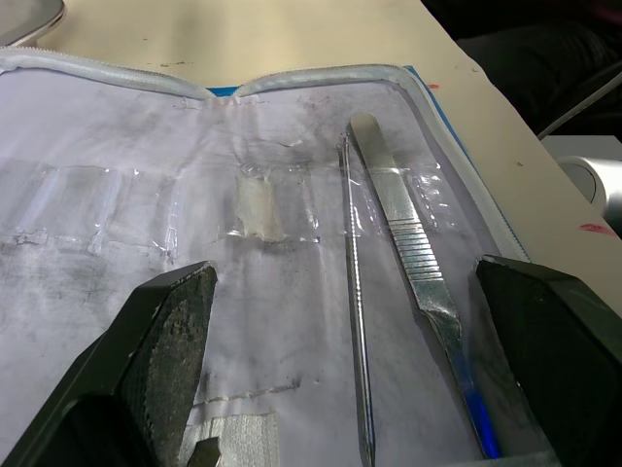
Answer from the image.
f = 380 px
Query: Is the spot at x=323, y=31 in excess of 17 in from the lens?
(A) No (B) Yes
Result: (A) No
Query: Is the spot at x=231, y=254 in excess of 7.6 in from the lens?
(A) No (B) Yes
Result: (A) No
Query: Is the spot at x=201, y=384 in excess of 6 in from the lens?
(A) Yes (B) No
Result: (B) No
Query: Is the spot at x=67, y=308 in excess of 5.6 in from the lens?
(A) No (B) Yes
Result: (A) No
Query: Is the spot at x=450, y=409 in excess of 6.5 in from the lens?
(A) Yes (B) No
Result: (B) No
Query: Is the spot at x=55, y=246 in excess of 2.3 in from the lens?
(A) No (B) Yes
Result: (B) Yes
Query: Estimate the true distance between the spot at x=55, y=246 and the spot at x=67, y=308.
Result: 0.8 in
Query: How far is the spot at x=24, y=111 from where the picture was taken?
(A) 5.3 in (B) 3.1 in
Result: (A) 5.3 in
